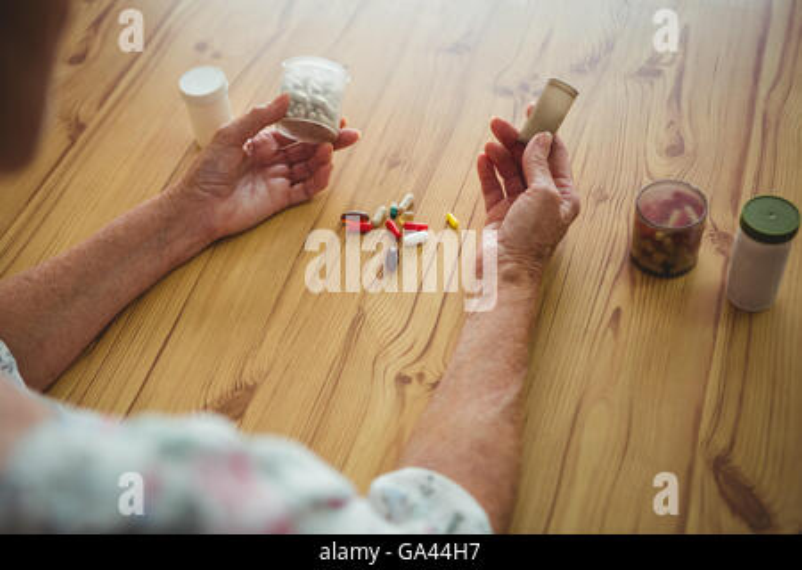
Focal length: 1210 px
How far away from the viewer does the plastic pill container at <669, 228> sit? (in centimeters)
85.0
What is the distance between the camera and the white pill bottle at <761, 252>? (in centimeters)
82.0
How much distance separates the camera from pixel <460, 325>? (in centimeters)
88.6
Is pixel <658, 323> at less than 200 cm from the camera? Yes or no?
yes
